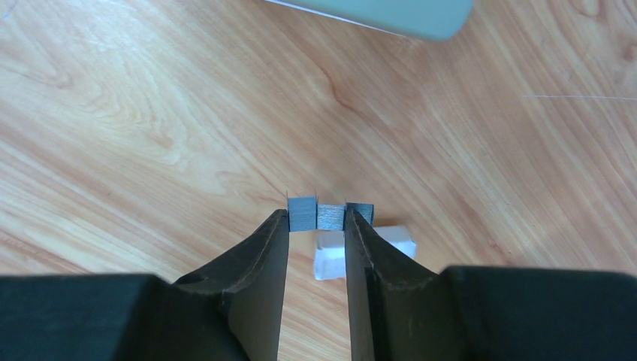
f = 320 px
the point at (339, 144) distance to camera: 172mm.
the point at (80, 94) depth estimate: 149mm.
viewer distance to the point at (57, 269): 194mm.
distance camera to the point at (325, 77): 155mm.
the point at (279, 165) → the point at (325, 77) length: 52mm.
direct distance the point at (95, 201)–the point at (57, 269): 59mm.
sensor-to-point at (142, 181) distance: 172mm.
